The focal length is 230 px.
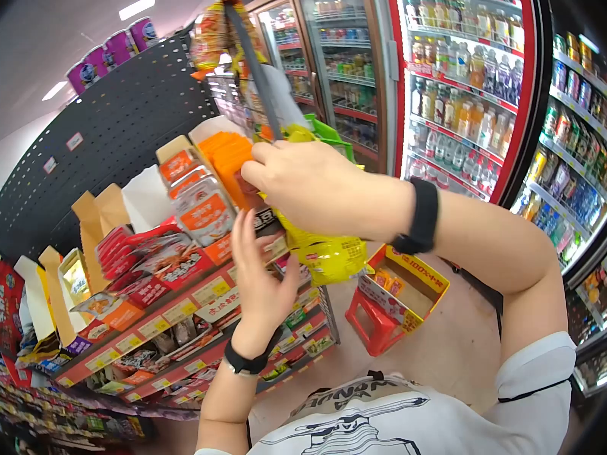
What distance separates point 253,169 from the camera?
7.81 inches

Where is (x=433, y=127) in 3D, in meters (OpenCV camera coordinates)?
(0.716, -0.535, 1.037)

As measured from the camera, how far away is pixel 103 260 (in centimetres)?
24.2

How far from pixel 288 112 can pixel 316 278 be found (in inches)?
10.93

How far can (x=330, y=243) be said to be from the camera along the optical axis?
38.0cm

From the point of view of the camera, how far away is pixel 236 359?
26.4 cm

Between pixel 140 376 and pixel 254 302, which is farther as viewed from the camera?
pixel 140 376

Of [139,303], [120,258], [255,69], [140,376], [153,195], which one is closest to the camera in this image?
[255,69]

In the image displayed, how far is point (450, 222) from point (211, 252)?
0.31 m

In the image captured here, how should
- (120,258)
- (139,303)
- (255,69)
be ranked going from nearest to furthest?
(255,69) < (120,258) < (139,303)

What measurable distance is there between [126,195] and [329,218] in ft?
1.25

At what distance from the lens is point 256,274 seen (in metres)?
0.27

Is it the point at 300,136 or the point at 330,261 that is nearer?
the point at 300,136

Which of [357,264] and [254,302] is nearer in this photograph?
[254,302]

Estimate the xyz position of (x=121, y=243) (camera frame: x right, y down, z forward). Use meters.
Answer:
(-0.259, 0.023, 0.257)

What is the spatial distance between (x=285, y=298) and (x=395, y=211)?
0.18m

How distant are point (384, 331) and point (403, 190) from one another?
1.00 metres

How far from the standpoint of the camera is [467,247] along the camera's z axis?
15.0cm

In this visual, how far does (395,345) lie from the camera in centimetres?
121.3

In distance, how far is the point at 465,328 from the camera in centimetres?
119.7

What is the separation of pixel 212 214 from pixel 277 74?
0.19 meters

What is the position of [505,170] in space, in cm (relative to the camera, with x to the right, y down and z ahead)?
(90.8, -25.1, 72.1)

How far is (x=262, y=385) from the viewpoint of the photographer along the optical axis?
1086 mm
